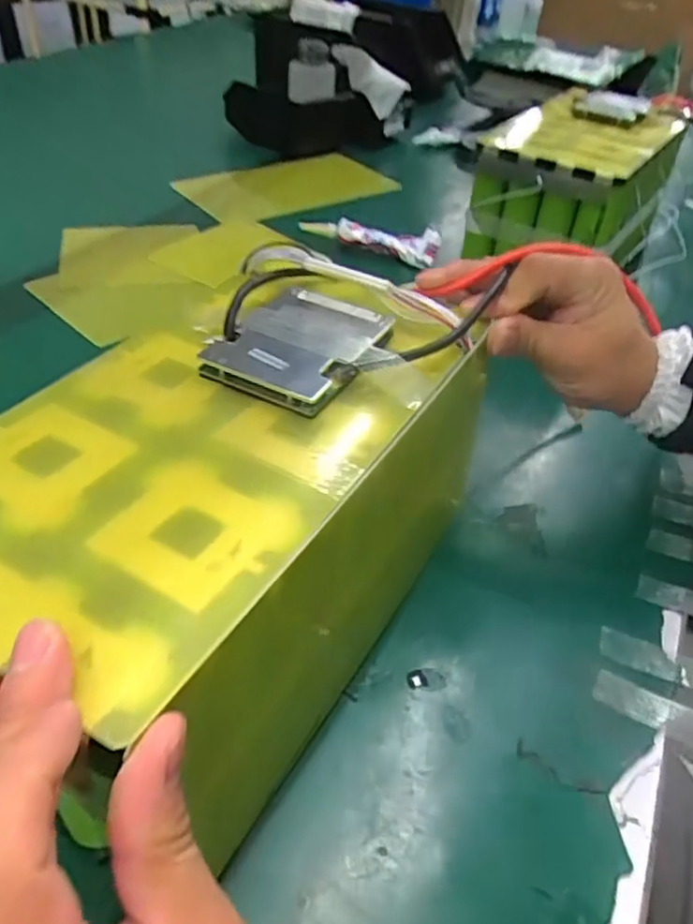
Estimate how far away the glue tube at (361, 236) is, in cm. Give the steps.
Endpoints: (298, 226), (441, 244)
Physical size ≈ 16.1 cm
Apparent size = √((441 − 298)² + (244 − 226)²) = 144 px
Focal length ≈ 680 px
Depth = focal length × physical size ÷ apparent size = 680 × 16.1 ÷ 144 = 76.0 cm
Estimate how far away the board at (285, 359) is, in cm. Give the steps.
Endpoints: (199, 372), (393, 322)
Physical size ≈ 9.4 cm
Apparent size = √((393 − 199)² + (372 − 322)²) = 200 px
Depth = focal length × physical size ÷ apparent size = 680 × 9.4 ÷ 200 = 32.0 cm
